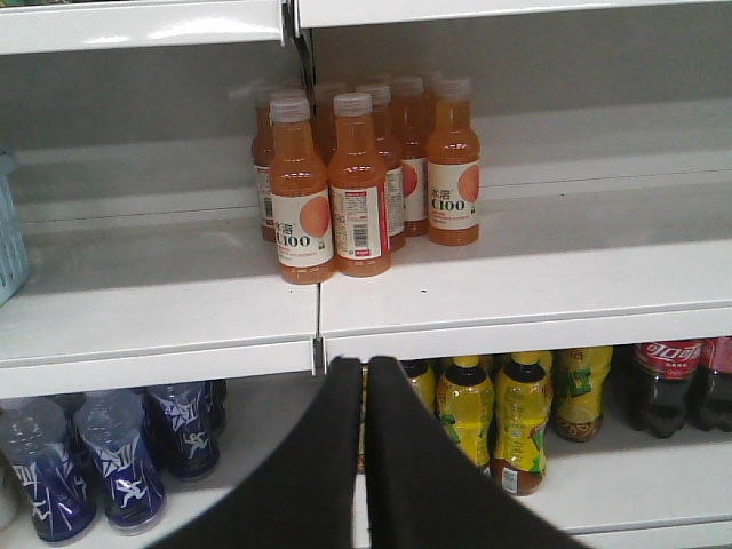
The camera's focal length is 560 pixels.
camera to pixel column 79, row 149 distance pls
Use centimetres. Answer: 78.5 centimetres
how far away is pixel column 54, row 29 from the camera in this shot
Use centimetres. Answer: 40.2 centimetres
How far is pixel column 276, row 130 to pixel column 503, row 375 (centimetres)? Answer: 37.9 centimetres
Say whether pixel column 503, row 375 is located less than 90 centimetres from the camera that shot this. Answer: Yes
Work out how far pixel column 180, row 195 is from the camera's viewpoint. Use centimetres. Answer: 82.0 centimetres
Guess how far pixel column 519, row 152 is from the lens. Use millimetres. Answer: 835 millimetres
